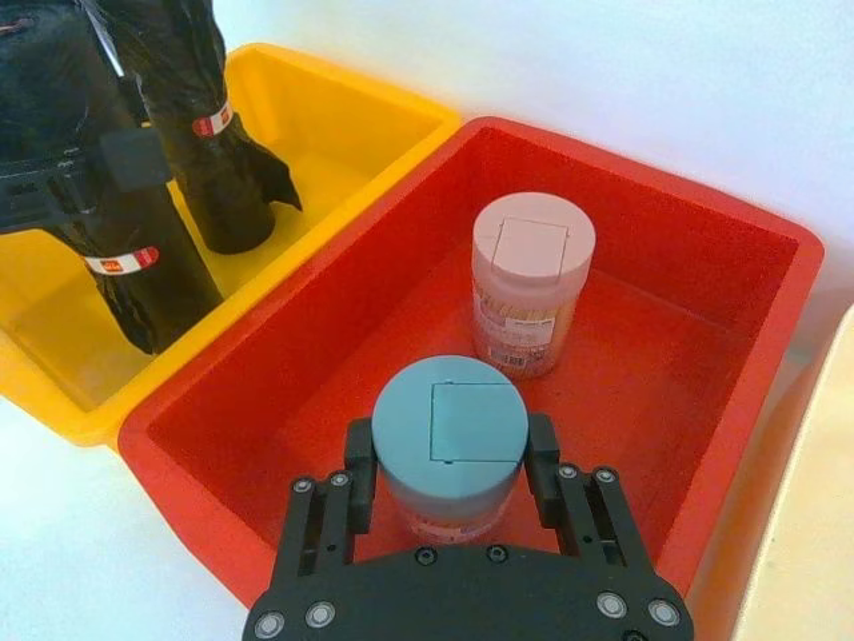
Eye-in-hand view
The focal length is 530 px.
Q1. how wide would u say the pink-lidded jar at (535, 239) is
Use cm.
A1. Around 4.4 cm.

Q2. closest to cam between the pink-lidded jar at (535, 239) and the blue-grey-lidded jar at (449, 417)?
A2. The blue-grey-lidded jar.

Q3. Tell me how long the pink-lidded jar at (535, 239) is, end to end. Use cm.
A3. Around 8.8 cm.

